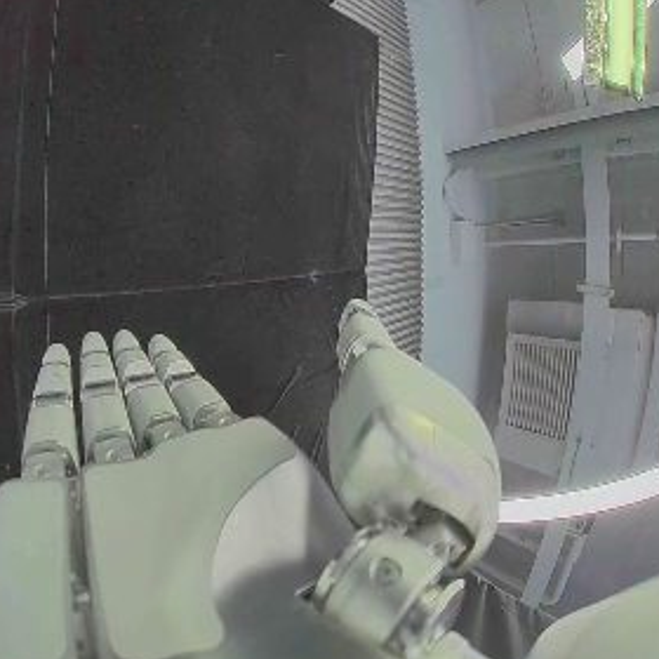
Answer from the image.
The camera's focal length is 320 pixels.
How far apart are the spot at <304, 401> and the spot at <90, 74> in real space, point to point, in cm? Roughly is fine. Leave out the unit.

102

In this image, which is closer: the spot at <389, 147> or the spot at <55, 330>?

spot at <55, 330>

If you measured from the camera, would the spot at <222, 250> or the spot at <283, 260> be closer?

spot at <222, 250>

